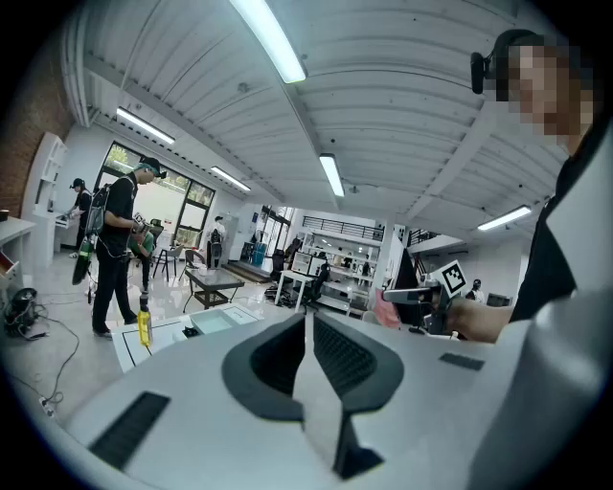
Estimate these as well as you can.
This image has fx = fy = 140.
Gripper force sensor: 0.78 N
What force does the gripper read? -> 0.78 N
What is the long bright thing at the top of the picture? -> It's a ceiling light.
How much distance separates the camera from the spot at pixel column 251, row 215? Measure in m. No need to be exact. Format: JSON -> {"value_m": 5.2}
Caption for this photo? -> People at work in a bright, open workshop
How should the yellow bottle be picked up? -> Grip its sides gently, keeping it upright.
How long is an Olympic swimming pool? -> 50 metres
